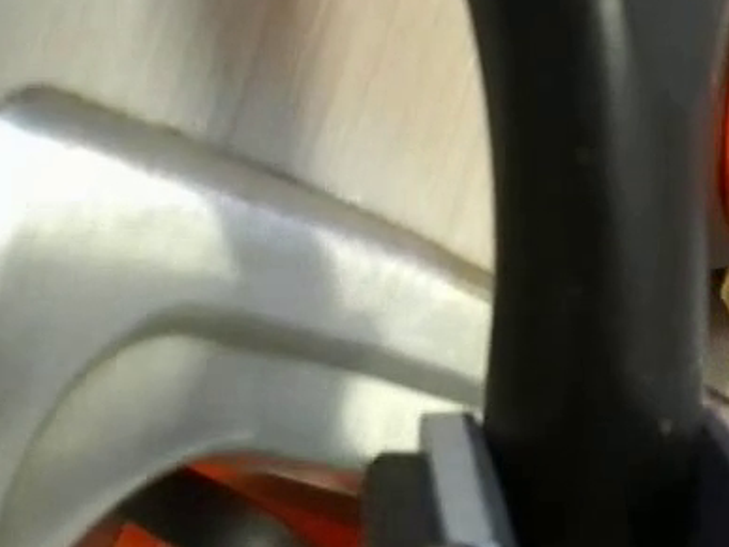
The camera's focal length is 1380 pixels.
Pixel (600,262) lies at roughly 14cm from the camera.
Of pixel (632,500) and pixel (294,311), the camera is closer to pixel (632,500).
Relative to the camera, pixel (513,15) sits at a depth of 13cm.
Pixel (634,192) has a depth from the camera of 14cm.
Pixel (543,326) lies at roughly 14cm from the camera.
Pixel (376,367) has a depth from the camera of 25cm.
